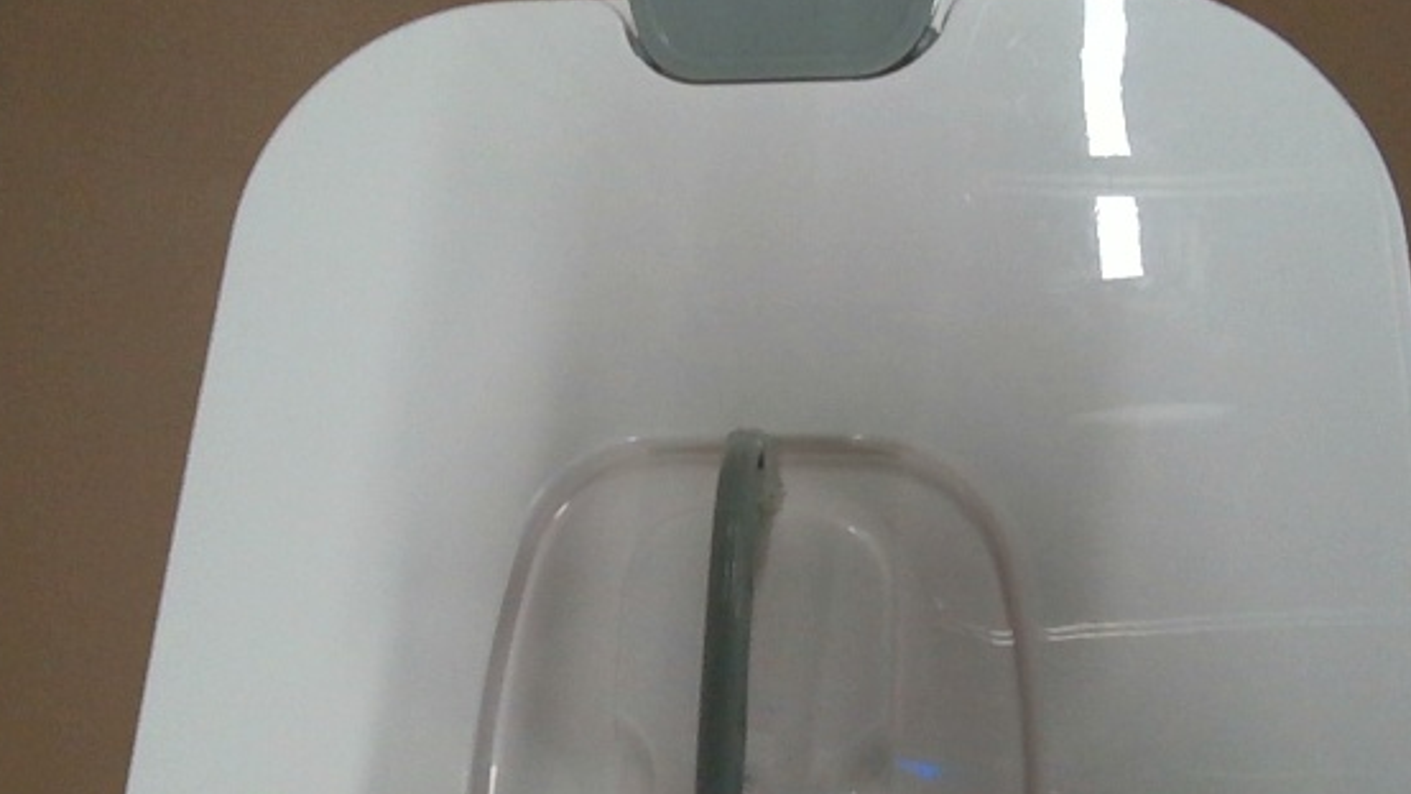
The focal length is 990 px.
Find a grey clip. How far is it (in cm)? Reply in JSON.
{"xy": [764, 11], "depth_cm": 21.5}
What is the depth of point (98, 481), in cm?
40.0
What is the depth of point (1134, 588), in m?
0.195
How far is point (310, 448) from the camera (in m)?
0.205
